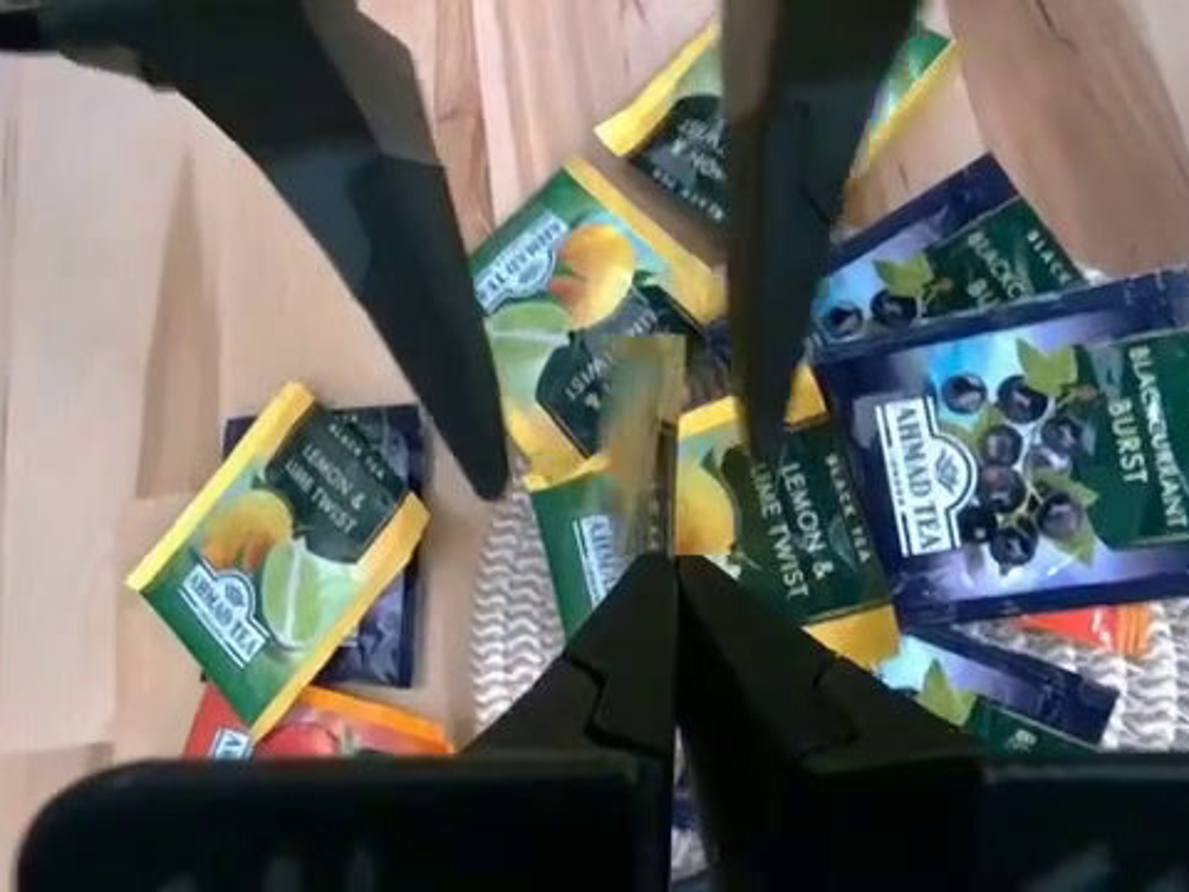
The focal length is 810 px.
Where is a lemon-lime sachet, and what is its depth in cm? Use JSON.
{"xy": [286, 546], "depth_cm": 21.7}
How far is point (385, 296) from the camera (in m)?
0.109
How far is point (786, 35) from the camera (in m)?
0.093
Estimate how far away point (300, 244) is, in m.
0.248
